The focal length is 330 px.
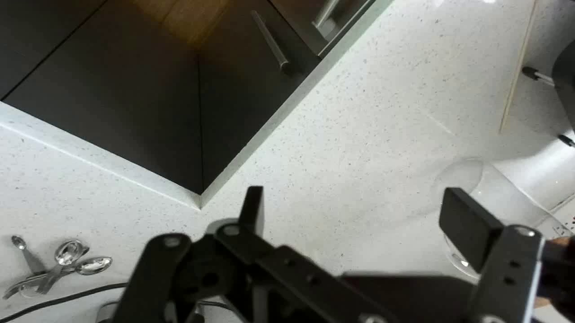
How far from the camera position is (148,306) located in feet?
0.265

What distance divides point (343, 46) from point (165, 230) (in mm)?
358

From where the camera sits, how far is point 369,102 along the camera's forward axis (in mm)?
437

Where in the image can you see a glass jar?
[490, 188]

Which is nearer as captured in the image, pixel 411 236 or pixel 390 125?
pixel 390 125

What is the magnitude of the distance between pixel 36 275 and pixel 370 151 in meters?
0.512

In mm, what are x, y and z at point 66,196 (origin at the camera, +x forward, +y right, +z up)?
(415, -282, -42)

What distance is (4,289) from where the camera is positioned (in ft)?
1.562

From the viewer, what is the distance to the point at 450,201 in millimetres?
151

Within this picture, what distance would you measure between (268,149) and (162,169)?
18.2 cm

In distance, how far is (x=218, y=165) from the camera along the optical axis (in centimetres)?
53.3

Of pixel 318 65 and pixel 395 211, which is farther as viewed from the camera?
pixel 395 211

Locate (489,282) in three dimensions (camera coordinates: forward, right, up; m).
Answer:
(0.082, 0.050, -0.030)

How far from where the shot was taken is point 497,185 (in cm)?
56.8

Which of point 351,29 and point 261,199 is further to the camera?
point 351,29

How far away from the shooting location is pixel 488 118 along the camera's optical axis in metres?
0.500

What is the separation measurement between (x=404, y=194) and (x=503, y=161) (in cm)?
18.2

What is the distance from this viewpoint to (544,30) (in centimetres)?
42.9
